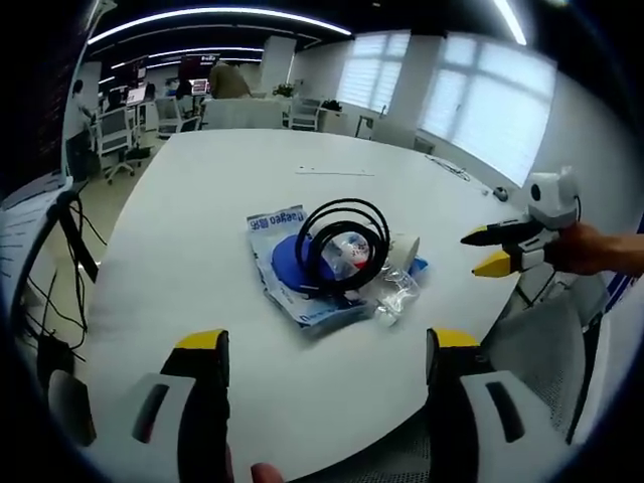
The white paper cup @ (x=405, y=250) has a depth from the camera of 27.9 cm.
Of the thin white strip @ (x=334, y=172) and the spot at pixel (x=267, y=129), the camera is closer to the thin white strip @ (x=334, y=172).
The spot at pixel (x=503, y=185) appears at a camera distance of 179.2 cm.
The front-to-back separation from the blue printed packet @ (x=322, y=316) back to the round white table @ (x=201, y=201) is 15.0 cm.
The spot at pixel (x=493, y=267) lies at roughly 18.7 cm from the camera.
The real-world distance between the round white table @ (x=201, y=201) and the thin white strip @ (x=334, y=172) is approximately 39.7 cm.
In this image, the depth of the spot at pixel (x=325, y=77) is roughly 408.6 cm.
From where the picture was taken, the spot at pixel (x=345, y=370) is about 19.5 cm away.
